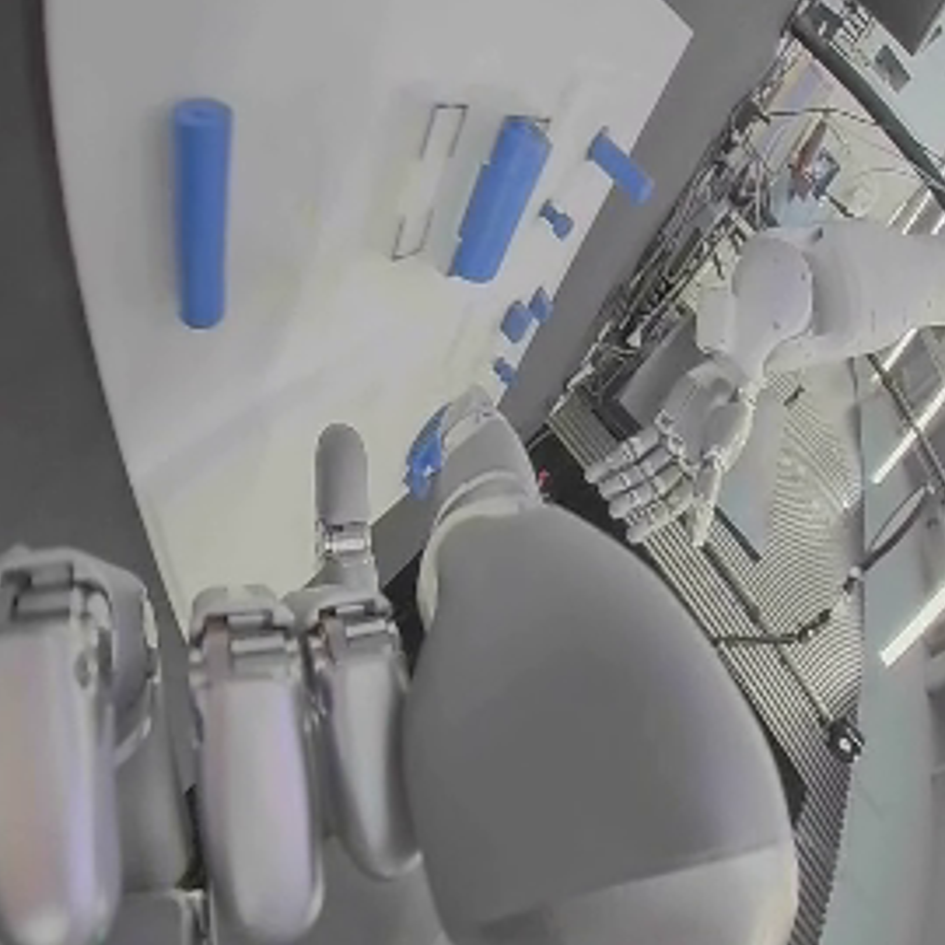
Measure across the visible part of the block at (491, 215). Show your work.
Physical span ~ 6.5 cm
Edge pixels: (464, 277), (534, 120)
Apparent span = sqrt((534 - 464)**2 + (277 - 120)**2) = 172 px
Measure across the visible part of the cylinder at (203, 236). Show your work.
Physical span ~ 5.0 cm
Edge pixels: (203, 99), (203, 327)
Apparent span = 327 - 99 = 228 px
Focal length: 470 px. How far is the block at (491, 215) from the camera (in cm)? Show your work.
Depth = focal length * physical span / apparent span = 470 * 6.5 / 172 = 17.8 cm
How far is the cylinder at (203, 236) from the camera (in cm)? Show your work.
Depth = focal length * physical span / apparent span = 470 * 5.0 / 228 = 10.3 cm
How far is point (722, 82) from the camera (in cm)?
38.3
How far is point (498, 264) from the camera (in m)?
0.210
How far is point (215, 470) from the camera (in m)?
0.187
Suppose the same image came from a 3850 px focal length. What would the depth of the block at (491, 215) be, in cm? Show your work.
Depth = focal length * physical span / apparent span = 3850 * 6.5 / 172 = 145.5 cm
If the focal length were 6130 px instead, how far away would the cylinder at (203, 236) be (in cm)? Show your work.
Depth = focal length * physical span / apparent span = 6130 * 5.0 / 228 = 134.4 cm
